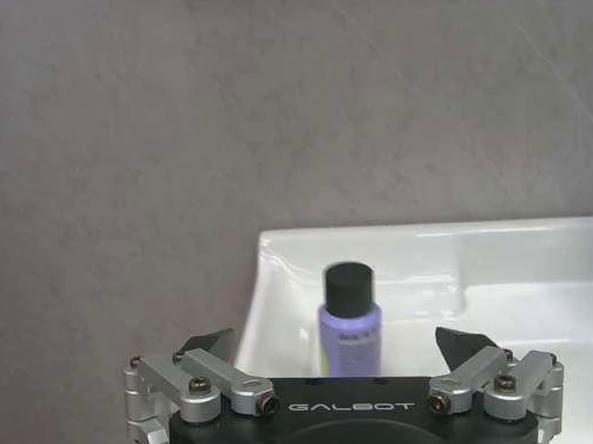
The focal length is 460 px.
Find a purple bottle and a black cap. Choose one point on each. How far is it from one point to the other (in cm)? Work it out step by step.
Purple bottle: at (348, 314), depth: about 30.1 cm
Black cap: at (348, 279), depth: about 29.8 cm
Difference across the image: about 2.3 cm
Depth difference = 30.1 - 29.8 = 0.3 cm
Straight-line distance = sqrt(difference across the image^2 + depth difference^2) = sqrt(2.3^2 + 0.3^2) = 2.3 cm
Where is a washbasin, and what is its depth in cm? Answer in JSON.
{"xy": [526, 284], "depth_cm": 48.6}
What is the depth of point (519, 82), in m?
0.440
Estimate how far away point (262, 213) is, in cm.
50.3
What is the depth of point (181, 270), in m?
0.535
